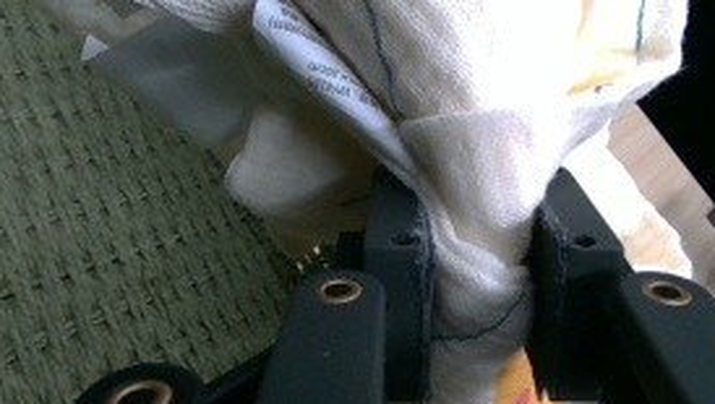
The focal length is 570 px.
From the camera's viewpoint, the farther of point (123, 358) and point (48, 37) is point (48, 37).
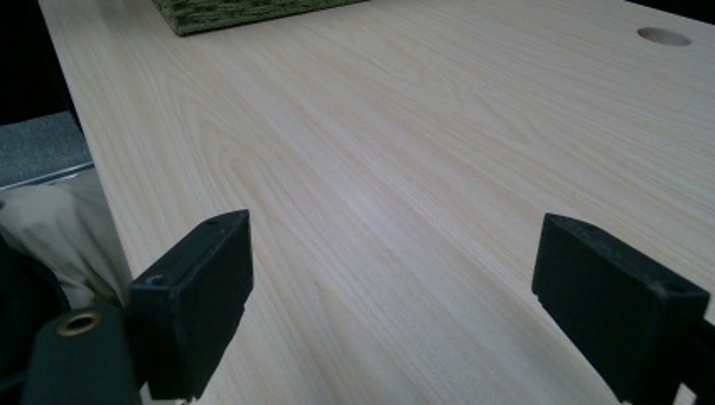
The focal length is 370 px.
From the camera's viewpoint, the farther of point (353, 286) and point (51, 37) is point (51, 37).
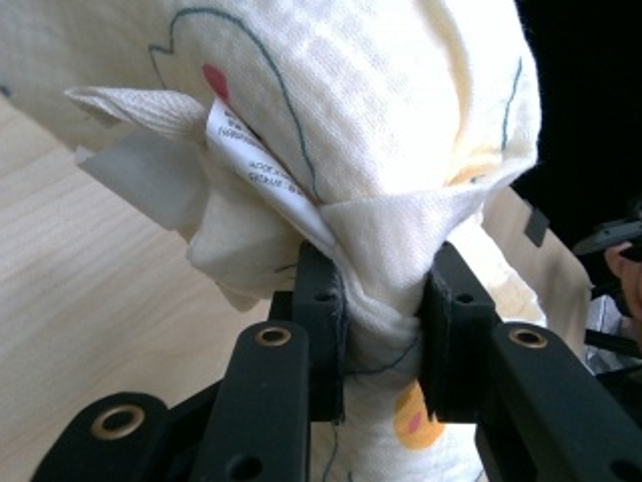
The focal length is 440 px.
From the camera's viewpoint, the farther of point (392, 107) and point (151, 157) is point (151, 157).
